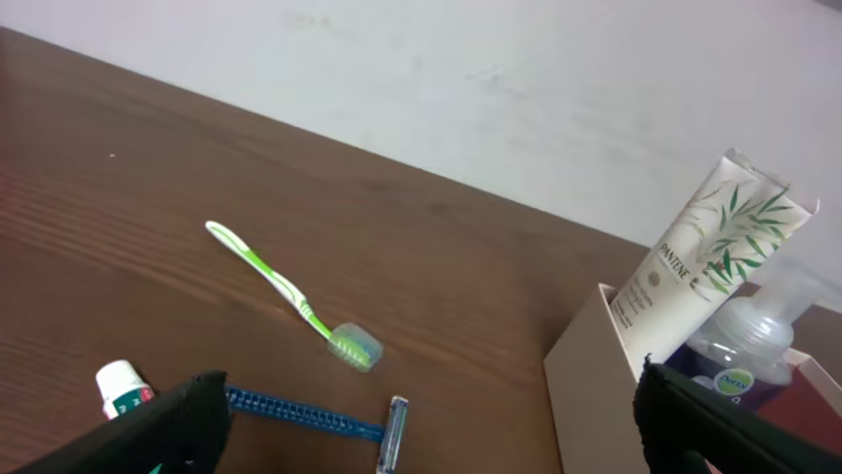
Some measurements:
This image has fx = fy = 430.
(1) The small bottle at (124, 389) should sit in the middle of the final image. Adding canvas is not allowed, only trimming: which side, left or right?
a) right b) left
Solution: a
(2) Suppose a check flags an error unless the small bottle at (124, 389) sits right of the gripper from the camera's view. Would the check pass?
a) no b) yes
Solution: a
